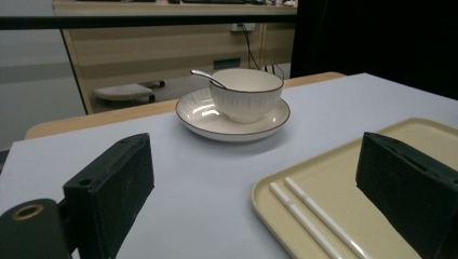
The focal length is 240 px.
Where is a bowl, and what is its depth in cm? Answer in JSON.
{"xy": [248, 98], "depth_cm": 32.0}
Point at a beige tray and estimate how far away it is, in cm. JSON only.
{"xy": [323, 175], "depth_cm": 28.0}
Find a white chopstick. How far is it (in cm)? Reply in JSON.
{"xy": [337, 230], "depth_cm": 21.2}
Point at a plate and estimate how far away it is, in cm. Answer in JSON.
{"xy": [204, 120], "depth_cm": 38.1}
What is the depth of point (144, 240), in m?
0.20
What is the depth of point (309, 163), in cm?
28.7
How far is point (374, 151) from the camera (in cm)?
8.5
